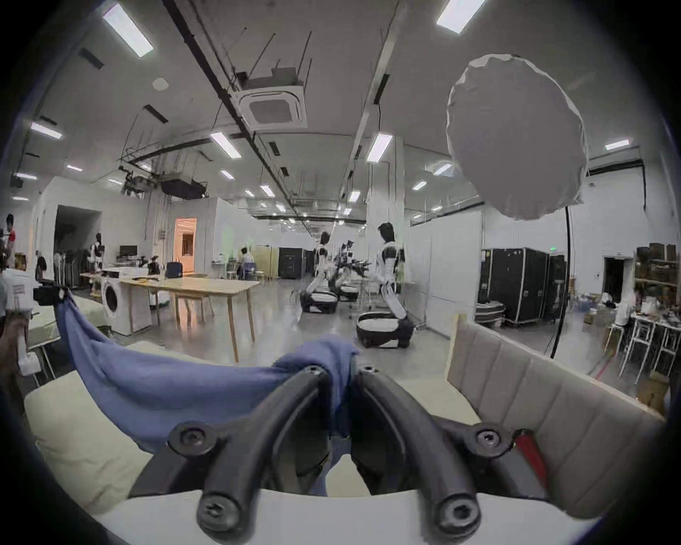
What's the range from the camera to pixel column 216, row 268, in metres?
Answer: 6.17 m
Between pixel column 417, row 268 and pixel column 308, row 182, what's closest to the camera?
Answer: Pixel column 417, row 268
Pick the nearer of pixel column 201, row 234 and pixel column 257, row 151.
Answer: Pixel column 257, row 151
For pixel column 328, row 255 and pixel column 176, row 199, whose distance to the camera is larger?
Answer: Pixel column 176, row 199
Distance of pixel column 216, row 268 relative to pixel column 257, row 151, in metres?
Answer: 4.20 m
